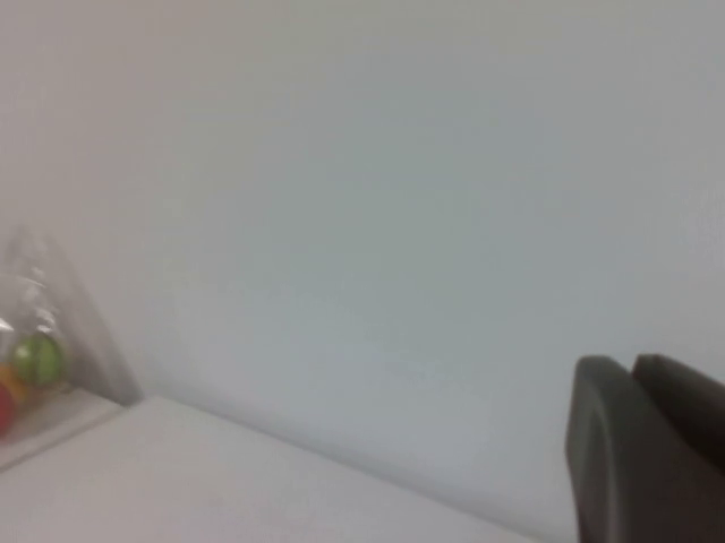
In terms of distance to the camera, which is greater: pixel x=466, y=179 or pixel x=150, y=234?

pixel x=150, y=234

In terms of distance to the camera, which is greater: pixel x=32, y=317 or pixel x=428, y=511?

pixel x=32, y=317

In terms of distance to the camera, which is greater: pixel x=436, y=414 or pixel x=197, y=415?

pixel x=197, y=415

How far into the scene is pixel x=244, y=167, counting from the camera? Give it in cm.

56 centimeters

